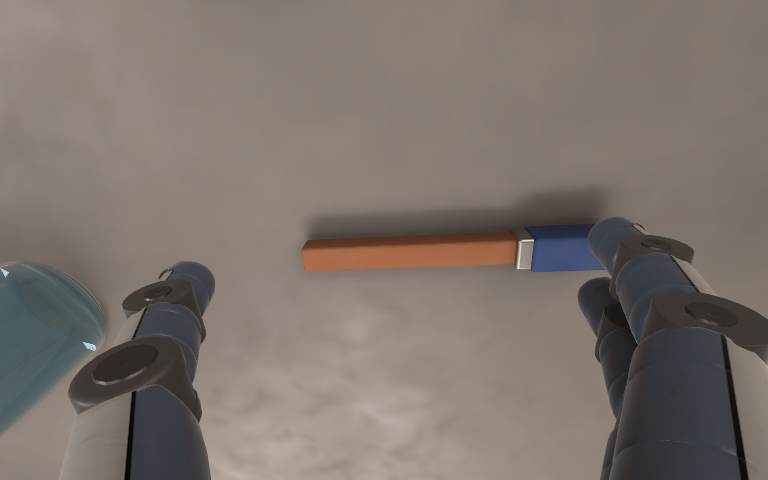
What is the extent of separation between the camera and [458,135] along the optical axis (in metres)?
0.20

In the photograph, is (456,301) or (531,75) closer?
(531,75)

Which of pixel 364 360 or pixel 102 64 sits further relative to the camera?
pixel 364 360

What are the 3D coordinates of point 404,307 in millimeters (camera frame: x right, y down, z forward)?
(14, 47, 246)

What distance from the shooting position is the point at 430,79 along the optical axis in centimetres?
18.9

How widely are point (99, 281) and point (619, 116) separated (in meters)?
0.35

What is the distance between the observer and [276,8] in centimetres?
17.9

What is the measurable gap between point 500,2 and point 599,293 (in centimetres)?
14.8

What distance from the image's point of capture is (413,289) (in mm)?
240

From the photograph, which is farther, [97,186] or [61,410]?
[61,410]

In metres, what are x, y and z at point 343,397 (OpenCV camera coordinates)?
(-0.032, 0.126, 0.282)

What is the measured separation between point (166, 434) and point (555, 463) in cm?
34.5

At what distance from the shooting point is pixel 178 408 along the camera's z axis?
0.223 feet

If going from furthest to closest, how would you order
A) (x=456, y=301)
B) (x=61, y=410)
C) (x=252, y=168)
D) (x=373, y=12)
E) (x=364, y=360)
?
(x=61, y=410) → (x=364, y=360) → (x=456, y=301) → (x=252, y=168) → (x=373, y=12)

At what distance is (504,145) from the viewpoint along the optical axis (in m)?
0.20

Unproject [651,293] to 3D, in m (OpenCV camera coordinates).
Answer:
(0.058, 0.012, 0.076)

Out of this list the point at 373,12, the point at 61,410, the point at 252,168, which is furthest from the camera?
the point at 61,410

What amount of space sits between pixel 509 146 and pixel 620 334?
131 millimetres

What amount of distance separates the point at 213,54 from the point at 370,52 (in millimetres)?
84

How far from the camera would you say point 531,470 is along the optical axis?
0.31 metres

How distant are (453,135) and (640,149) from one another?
10.6cm

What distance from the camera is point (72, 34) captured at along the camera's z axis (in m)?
0.19

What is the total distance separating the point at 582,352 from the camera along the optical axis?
25.7 centimetres
